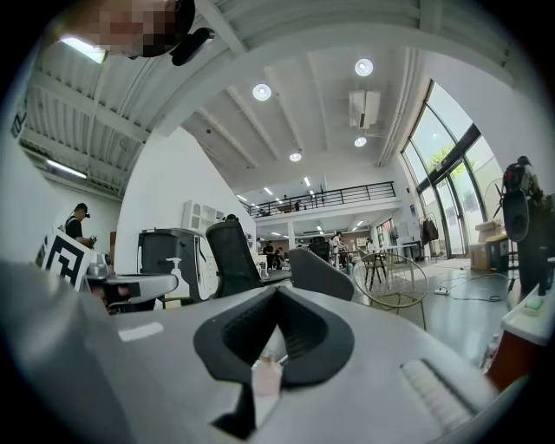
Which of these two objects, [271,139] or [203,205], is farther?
[271,139]

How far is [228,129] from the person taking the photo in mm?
4930

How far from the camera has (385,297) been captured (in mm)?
731

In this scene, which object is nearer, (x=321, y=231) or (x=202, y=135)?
(x=202, y=135)

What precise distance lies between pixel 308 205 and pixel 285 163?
2.733 metres

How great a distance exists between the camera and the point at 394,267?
1658mm

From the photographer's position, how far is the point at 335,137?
5.200m

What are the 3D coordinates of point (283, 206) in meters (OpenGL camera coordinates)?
(0.282, 0.900, -7.226)

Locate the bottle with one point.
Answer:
(266, 378)

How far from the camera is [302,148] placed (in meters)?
6.161

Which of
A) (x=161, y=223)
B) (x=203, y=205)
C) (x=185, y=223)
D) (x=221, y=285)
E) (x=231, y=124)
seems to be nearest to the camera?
(x=221, y=285)

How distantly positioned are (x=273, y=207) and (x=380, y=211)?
217.07 inches

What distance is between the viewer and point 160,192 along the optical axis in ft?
6.142

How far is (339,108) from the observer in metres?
3.804

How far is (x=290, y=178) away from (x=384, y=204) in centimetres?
494.6

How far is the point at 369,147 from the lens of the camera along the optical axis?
17.035 ft

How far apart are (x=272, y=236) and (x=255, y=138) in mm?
5425

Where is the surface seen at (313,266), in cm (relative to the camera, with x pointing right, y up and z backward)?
(13.8, -17.0, -48.9)
